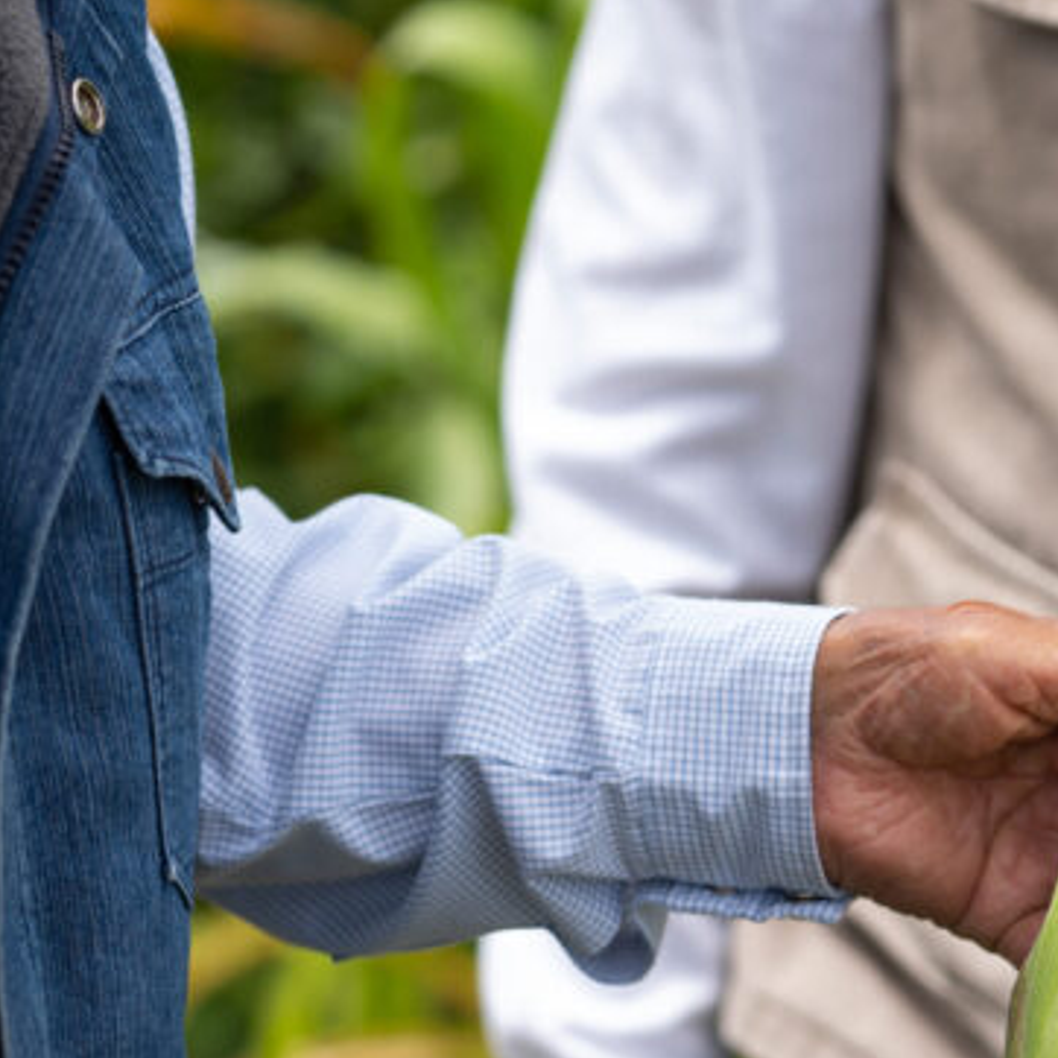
Taking depth into account, what's the distance between the shirt sleeve near 492,743 and the shirt cuff near 732,761? No need to be exact. Reply in plain English.
I get 7 centimetres.
Work out how long the vest pocket near 173,547 is. No need to be exact. Reply in plain English.
My estimate is 15 centimetres.
